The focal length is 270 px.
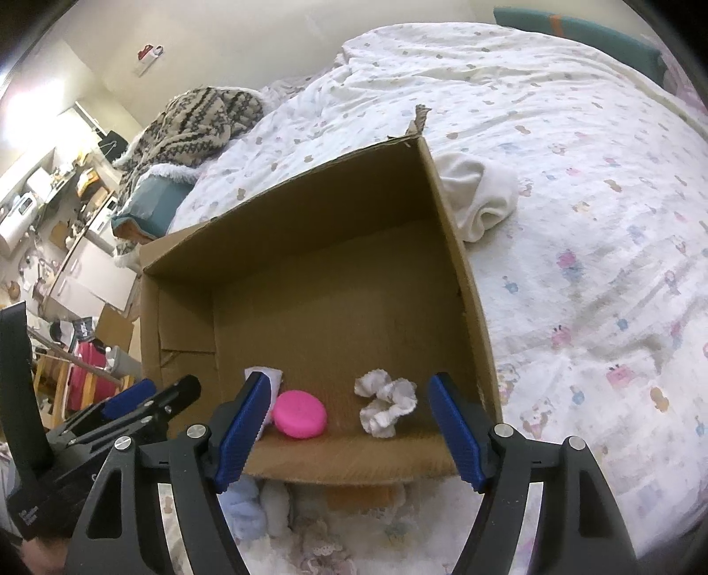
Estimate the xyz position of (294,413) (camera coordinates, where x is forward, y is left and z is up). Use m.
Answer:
(0.211, 0.047, -0.089)

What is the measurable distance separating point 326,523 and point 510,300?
24.6 centimetres

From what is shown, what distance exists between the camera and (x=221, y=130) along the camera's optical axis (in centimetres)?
64.0

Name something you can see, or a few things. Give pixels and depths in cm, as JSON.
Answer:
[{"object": "pink squishy toy", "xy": [301, 413], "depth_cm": 21.2}, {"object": "cream scrunchie", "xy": [386, 403], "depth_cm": 19.4}]

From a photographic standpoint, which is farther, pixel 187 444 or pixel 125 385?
pixel 125 385

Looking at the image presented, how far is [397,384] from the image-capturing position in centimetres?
18.5

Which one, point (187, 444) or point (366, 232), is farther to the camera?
point (366, 232)

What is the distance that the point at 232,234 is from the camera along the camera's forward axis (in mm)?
202

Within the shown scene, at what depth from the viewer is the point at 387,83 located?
568mm

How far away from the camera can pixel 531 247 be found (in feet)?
0.70

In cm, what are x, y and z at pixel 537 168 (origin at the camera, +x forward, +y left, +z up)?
(23.9, -22.4, 16.7)

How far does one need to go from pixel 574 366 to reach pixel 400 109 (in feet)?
1.79

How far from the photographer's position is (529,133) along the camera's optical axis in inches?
10.64

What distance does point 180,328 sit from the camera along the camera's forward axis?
9.95 inches

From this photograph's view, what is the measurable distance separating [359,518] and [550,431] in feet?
0.52

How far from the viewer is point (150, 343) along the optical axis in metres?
0.21

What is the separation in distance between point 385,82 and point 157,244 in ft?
2.38
